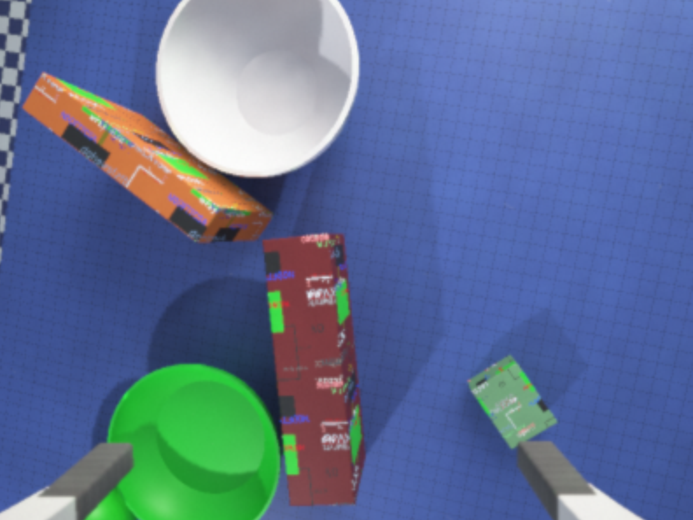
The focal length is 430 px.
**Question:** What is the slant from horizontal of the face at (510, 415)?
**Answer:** 0°

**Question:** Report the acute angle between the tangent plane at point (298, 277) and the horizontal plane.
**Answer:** 0°

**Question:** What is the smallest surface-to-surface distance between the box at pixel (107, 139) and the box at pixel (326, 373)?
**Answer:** 2 centimeters

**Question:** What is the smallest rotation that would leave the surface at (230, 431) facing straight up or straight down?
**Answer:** 0°

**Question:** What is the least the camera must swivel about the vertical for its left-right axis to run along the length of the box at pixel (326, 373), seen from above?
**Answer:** 84°

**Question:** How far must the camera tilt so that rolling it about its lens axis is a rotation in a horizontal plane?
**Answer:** 10°

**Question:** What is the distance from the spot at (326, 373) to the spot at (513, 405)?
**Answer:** 14 centimeters

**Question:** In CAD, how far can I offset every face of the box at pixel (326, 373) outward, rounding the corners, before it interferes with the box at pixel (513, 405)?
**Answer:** 9 centimeters

